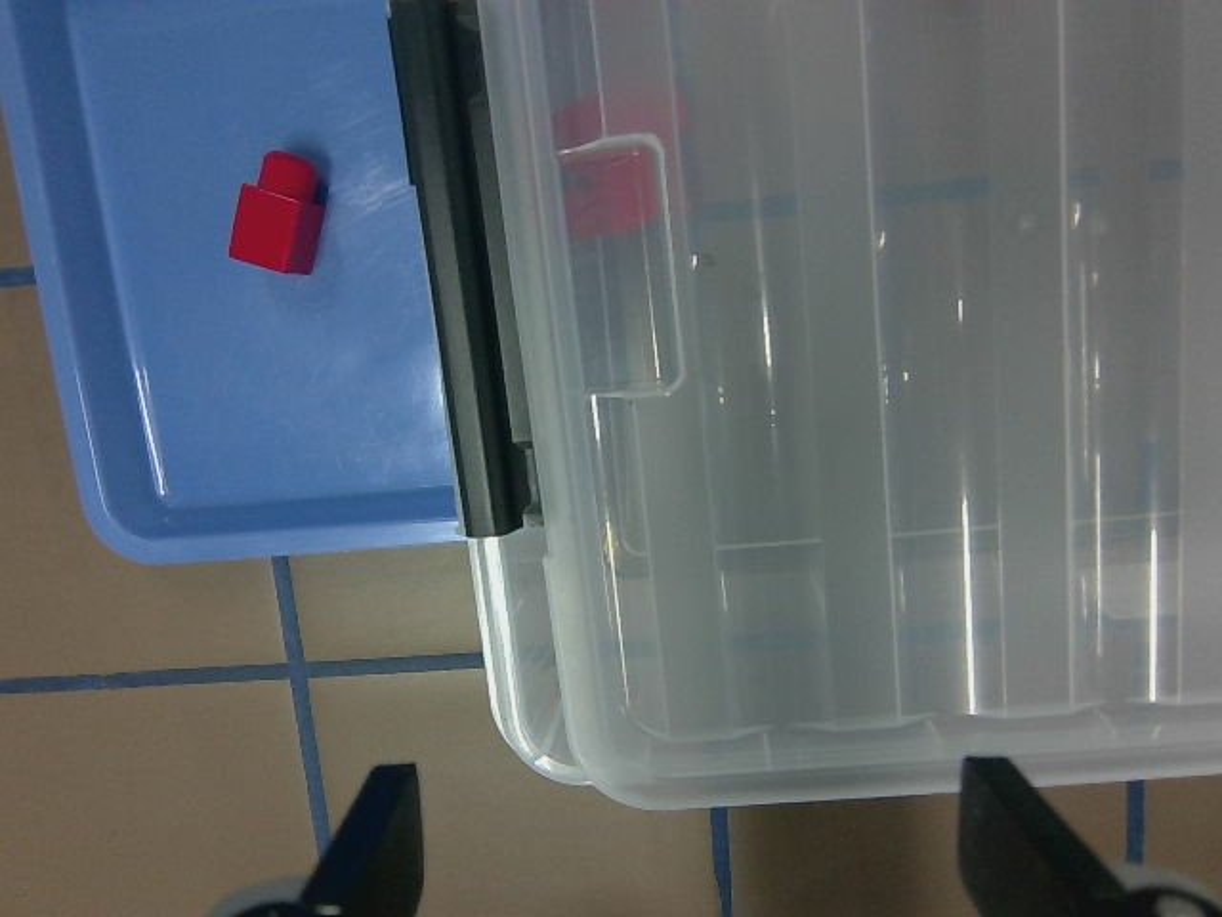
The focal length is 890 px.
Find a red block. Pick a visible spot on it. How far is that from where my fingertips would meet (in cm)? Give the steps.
Where the fingertips would meet: at (684, 779), depth: about 16.0 cm
Red block: at (277, 220), depth: about 43.7 cm
Forward = object depth - fingertip depth = 43.7 - 16.0 = 27.7 cm
Right of the fingertips: about -17.9 cm
Down from the fingertips: about -17.7 cm
Total distance = sqrt(forward^2 + right^2 + down^2) = sqrt(27.7^2 + (-17.9)^2 + (-17.7)^2) = 37.4 cm
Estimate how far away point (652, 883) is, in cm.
53.2
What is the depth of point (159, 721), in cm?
52.9
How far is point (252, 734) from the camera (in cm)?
52.7
